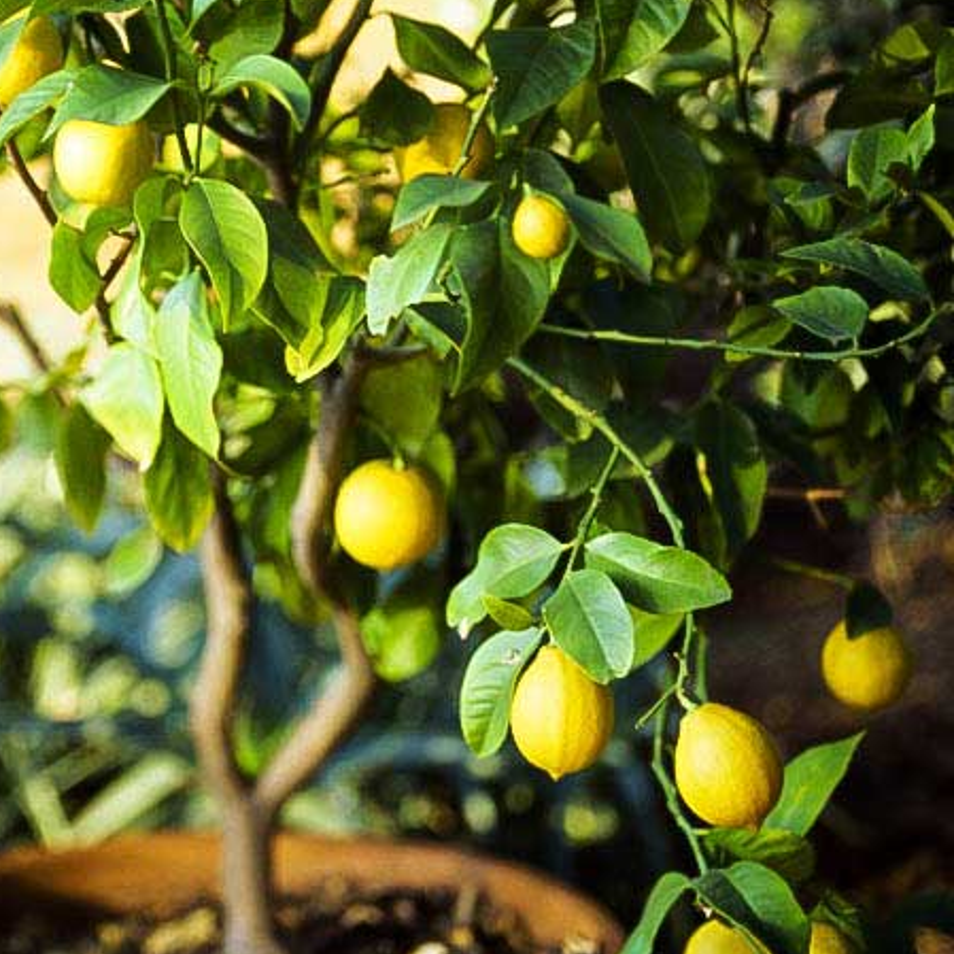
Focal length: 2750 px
Measure the width of the ripe lemon near (559,714) from the image.
[A] 0.09m
[B] 0.06m
=> B
Let me know the depth of the tree trunk.
[A] 1.63m
[B] 1.10m
=> A
Seen from the camera, which is farther off, the thin branch near (319,583) or the ripe lemon near (559,714)?
[A] the thin branch
[B] the ripe lemon
=> A
